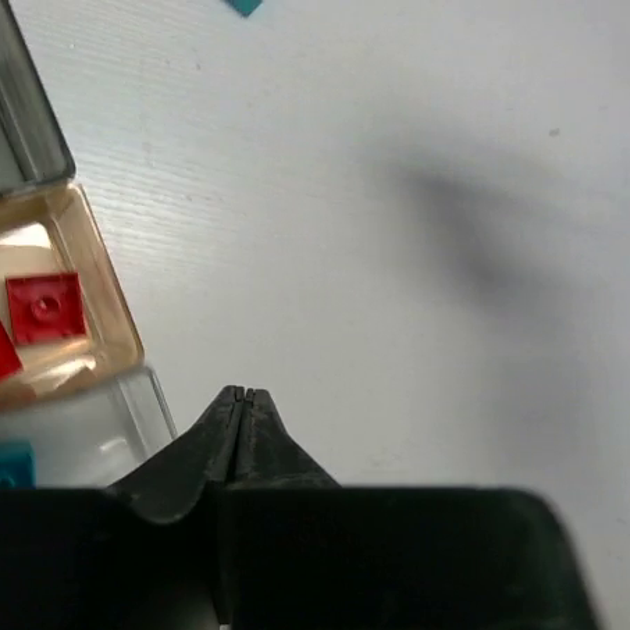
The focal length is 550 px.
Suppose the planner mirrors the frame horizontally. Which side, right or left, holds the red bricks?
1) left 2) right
2
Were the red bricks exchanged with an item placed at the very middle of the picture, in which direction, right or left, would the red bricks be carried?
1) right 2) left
1
